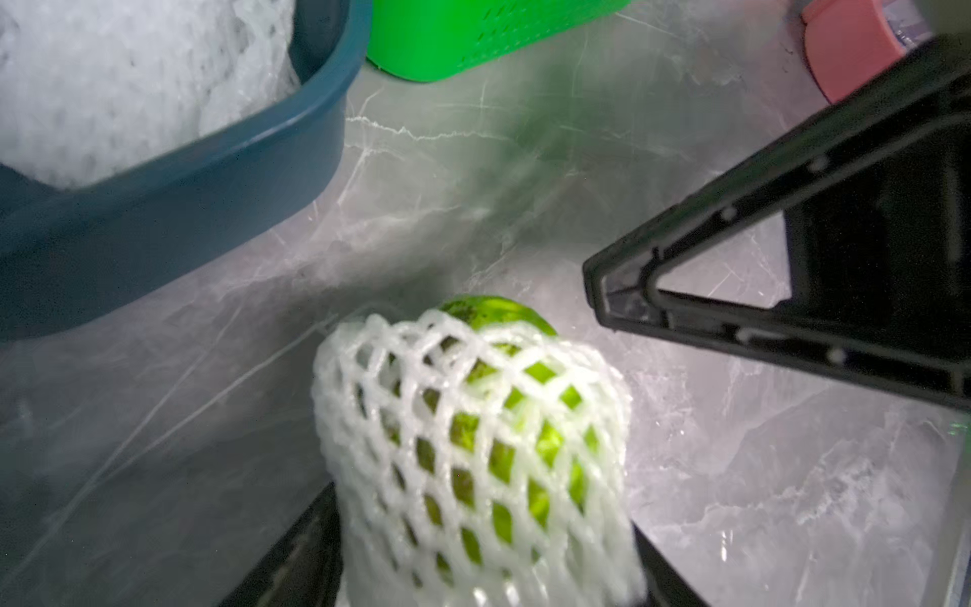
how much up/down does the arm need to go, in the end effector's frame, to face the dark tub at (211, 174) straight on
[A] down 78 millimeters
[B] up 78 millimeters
[B] up 78 millimeters

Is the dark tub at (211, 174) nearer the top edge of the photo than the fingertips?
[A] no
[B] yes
[B] yes

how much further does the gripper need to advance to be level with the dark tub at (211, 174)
18 millimeters

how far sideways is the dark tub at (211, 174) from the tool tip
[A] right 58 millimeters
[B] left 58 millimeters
[B] left 58 millimeters

